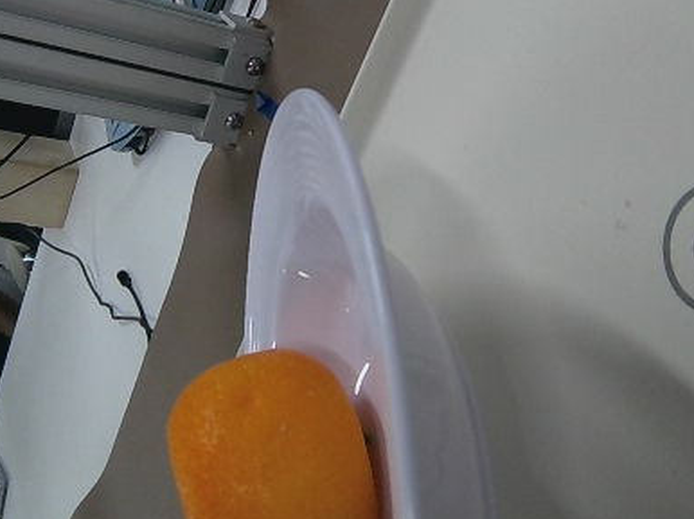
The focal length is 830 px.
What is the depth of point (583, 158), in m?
0.258
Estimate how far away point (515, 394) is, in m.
0.267
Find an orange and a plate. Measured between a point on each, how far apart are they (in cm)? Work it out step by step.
Orange: at (265, 433), depth ≈ 19.4 cm
Plate: at (331, 299), depth ≈ 25.2 cm
Gap in the image plane ≈ 2.8 cm
Depth gap = 25.2 − 19.4 = 5.8 cm
Total distance = √(gap in the image plane² + depth gap²) = √(2.8² + 5.8²) = 6.4 cm
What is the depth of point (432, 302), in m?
0.307
